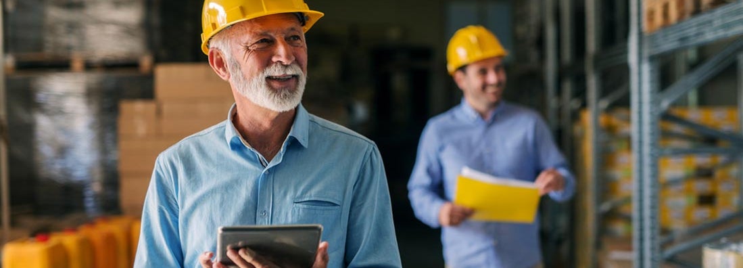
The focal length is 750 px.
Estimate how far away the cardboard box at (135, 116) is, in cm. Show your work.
Edges: (118, 118), (157, 118)
True size ≈ 28.2 cm
Size in the image = 157 - 118 = 39 px
Depth = focal length * true size / size in the image = 750 * 28.2 / 39 = 542.3 cm
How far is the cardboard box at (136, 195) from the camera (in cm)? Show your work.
Edges: (135, 175), (135, 216)
True size ≈ 29.6 cm
Size in the image = 216 - 175 = 41 px
Depth = focal length * true size / size in the image = 750 * 29.6 / 41 = 541.5 cm
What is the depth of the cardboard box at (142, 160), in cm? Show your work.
Edges: (119, 151), (161, 151)
True size ≈ 30.2 cm
Size in the image = 161 - 119 = 42 px
Depth = focal length * true size / size in the image = 750 * 30.2 / 42 = 539.3 cm
